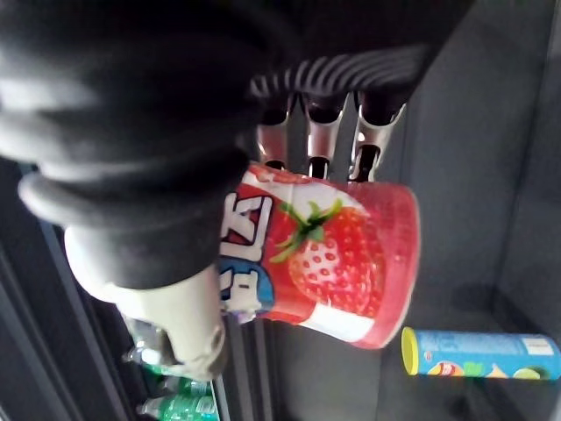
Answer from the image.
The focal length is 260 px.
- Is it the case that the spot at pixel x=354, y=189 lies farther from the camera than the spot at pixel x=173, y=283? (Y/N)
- Y
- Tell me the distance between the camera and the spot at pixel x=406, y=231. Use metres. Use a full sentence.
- The range from the camera to the spot at pixel x=406, y=231 is 0.092 m.
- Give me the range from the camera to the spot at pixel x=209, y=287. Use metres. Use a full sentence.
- The camera is separated from the spot at pixel x=209, y=287 by 0.071 m.
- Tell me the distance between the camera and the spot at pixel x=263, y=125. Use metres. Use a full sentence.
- The range from the camera to the spot at pixel x=263, y=125 is 0.138 m.
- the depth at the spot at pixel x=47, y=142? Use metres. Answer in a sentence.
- The camera's distance to the spot at pixel x=47, y=142 comes out to 0.044 m.
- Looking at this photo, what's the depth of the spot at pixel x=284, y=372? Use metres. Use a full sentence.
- The spot at pixel x=284, y=372 appears at a camera distance of 0.645 m.
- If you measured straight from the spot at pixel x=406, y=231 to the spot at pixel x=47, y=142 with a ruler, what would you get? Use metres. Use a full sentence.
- The estimated distance from the spot at pixel x=47, y=142 to the spot at pixel x=406, y=231 is 0.098 m.
